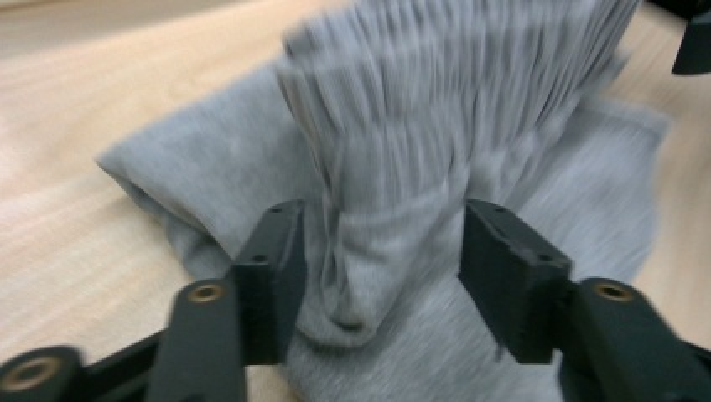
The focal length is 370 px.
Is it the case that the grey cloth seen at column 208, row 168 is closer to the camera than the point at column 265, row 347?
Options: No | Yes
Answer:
No
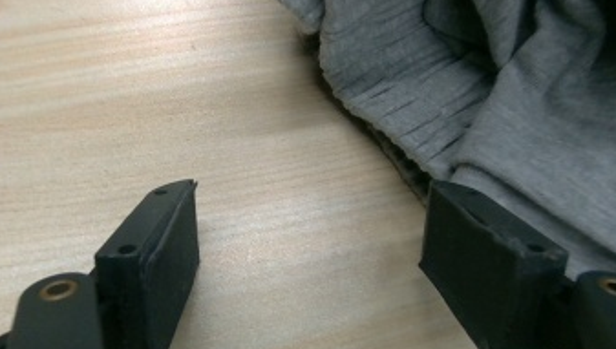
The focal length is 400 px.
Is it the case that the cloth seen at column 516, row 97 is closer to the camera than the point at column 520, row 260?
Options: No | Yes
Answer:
No
